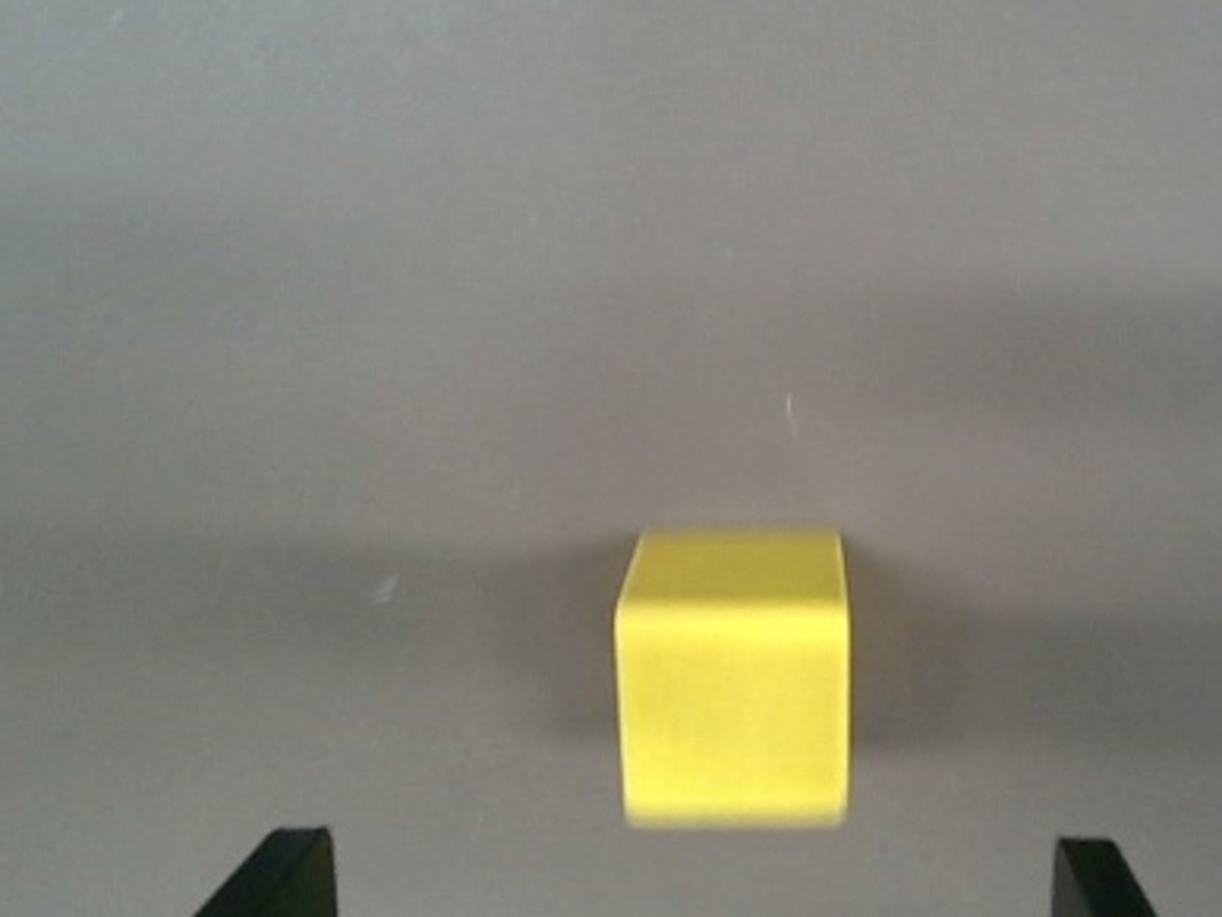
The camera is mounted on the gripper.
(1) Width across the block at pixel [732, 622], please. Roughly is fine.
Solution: Just about 5 centimetres.
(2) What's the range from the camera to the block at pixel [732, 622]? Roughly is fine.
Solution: It's about 26 centimetres away.
